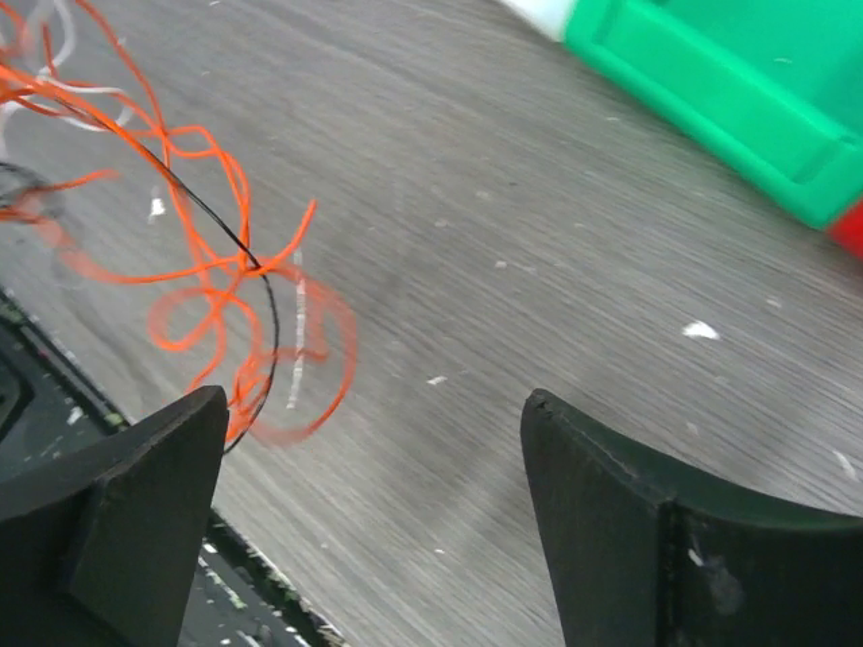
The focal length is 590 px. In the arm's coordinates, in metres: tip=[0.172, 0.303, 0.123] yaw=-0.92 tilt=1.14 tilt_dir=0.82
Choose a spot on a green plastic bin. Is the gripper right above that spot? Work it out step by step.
Green plastic bin: at (823, 84)
Spot straight below the gripper: (464, 428)
Offset right in the image ≈ 0.146 m
Offset up in the image ≈ 0.126 m
Image right, in the arm's axes = (cos(yaw), sin(yaw)) = (cos(-0.92), sin(-0.92)) = (0.606, -0.796)
Image up, in the arm's axes = (-sin(yaw), cos(yaw)) = (0.796, 0.606)
Move = offset right · image right + offset up · image up = 0.146 · (0.606, -0.796) + 0.126 · (0.796, 0.606) = (0.189, -0.040) m
Goal = tip + move = (0.172, 0.303) + (0.189, -0.040) = (0.361, 0.263) m
Distance to move = √(0.189² + (-0.040)²) = 0.193 m
Lined up (within 0.02 m)? 0.193 ≥ 0.02, so no
